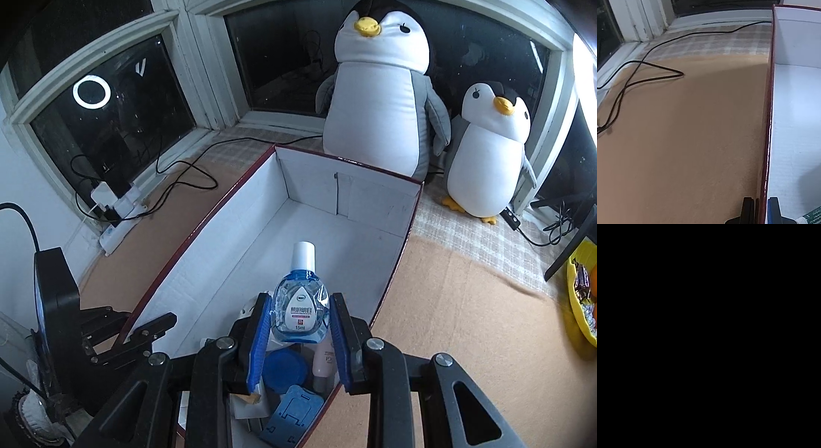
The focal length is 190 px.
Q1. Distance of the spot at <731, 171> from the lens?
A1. 18.9 cm

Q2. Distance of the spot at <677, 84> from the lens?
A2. 31.3 cm

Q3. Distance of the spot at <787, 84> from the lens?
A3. 25.5 cm

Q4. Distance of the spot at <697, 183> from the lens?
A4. 18.9 cm

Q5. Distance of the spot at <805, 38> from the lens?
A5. 24.6 cm

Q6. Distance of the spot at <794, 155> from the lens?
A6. 18.1 cm

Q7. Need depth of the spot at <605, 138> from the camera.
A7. 27.8 cm

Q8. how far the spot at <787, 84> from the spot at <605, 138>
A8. 28.6 cm

